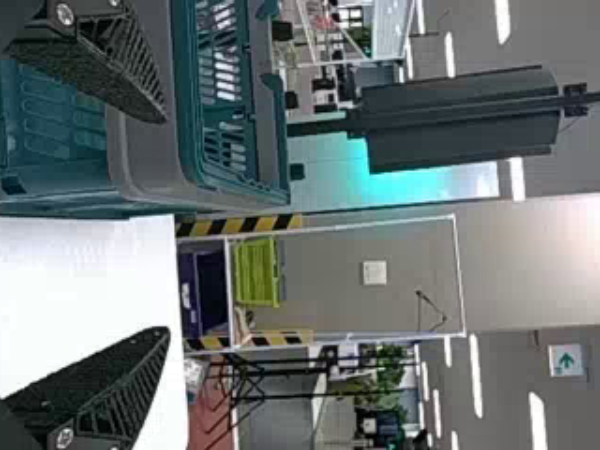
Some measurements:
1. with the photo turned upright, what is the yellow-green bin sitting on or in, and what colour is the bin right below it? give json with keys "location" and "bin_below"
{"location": "in a rack", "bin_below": "dark purple"}
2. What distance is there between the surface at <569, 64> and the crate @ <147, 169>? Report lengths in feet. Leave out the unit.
11.2
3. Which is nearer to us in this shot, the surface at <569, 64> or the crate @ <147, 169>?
crate @ <147, 169>
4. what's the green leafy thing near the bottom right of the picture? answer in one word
plant
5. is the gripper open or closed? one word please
open
